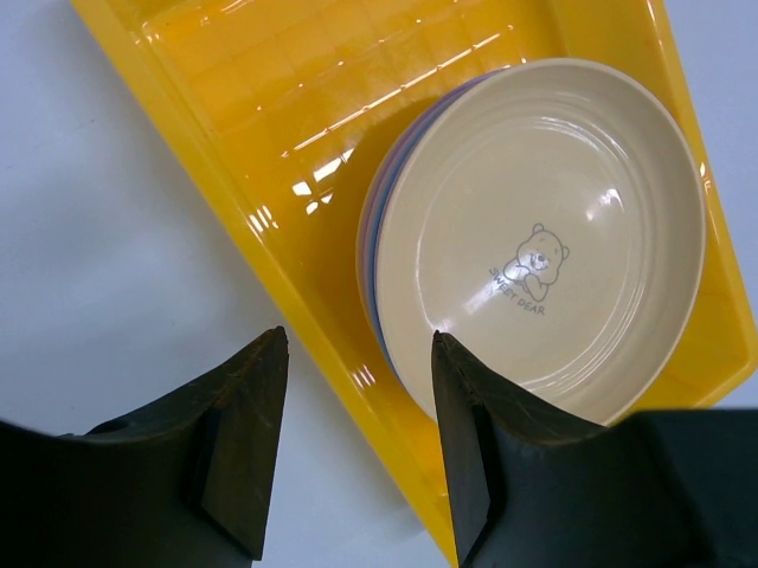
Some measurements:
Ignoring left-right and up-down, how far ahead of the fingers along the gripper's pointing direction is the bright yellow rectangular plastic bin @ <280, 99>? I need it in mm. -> 156 mm
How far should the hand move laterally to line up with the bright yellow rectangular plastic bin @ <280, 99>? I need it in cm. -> Left by 4.8 cm
